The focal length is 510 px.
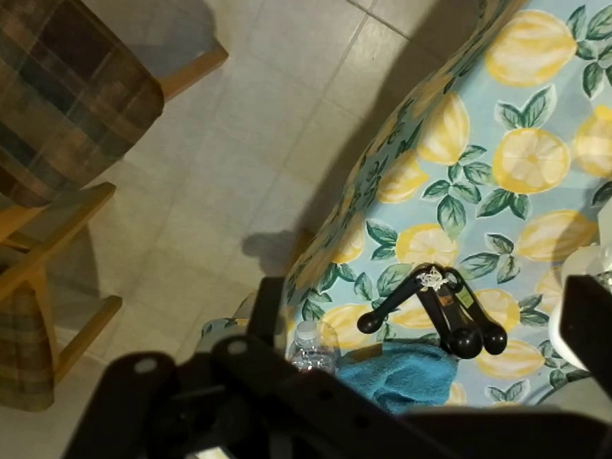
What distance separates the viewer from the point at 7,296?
1.249 metres

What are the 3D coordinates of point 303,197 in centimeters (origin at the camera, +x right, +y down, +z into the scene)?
(-0.5, -9.0, 147.1)

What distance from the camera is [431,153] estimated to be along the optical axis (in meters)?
0.554

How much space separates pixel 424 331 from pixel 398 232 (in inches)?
6.01

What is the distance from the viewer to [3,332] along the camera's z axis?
4.235 ft

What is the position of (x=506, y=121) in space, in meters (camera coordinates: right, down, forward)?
(0.208, -0.112, 0.524)

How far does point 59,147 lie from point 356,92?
692 mm

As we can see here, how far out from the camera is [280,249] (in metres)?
1.569

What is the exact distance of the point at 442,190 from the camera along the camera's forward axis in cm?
57.3

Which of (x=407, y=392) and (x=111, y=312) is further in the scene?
(x=111, y=312)

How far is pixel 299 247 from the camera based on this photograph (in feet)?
5.086

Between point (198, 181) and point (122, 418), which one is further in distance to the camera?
point (198, 181)

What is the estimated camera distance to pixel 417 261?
0.623 m

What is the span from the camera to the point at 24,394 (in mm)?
1380

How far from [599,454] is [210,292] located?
65.47 inches

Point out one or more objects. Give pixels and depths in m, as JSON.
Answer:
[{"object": "black spoons", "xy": [438, 310], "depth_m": 0.641}]

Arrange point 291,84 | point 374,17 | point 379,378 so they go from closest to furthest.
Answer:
point 379,378 < point 374,17 < point 291,84

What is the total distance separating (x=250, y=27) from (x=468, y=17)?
1.701 ft
